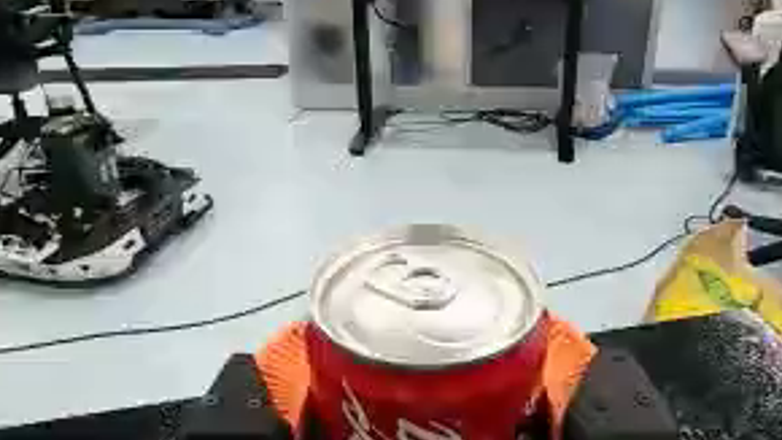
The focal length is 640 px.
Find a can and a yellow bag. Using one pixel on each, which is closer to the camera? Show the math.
Can: at (430, 314), depth ≈ 15.0 cm
Yellow bag: at (710, 279), depth ≈ 144.5 cm
Comparison: 15.0 < 144.5
Answer: can
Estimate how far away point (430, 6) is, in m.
2.93
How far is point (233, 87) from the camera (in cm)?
360.9
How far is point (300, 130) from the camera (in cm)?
296.9
